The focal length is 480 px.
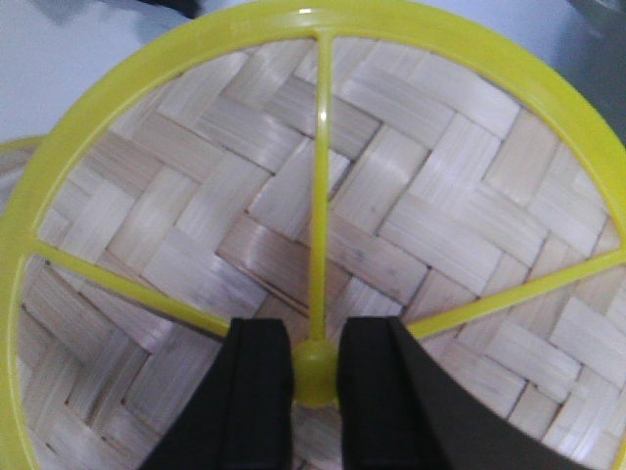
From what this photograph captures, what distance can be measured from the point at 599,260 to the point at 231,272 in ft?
0.357

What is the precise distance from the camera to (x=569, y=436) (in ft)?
0.425

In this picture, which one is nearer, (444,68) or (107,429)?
(107,429)

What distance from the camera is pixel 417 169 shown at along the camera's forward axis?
0.144 meters

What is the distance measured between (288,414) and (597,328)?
0.101 m

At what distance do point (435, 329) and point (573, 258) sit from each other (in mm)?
51

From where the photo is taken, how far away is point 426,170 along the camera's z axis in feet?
0.473

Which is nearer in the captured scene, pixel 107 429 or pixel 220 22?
pixel 107 429

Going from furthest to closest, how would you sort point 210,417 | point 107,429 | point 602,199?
point 602,199, point 107,429, point 210,417

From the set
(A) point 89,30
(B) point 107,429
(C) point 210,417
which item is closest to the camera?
(C) point 210,417

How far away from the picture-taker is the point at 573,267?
14.3 centimetres

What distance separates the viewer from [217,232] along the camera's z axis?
0.140 m

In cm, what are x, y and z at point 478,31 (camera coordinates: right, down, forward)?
(5.6, -6.3, 16.0)

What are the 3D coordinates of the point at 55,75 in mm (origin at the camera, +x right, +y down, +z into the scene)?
(-227, -132, 434)

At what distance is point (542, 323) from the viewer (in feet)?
0.449

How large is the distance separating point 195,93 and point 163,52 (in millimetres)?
17

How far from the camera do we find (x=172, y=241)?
14.1 cm

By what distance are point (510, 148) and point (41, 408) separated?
0.160 meters

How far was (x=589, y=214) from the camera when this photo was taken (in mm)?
151

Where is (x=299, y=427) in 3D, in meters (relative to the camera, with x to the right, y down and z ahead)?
(-0.003, 0.053, 0.126)

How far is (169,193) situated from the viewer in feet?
0.482

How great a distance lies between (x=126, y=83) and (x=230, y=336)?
98 mm

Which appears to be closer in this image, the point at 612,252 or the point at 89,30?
the point at 612,252
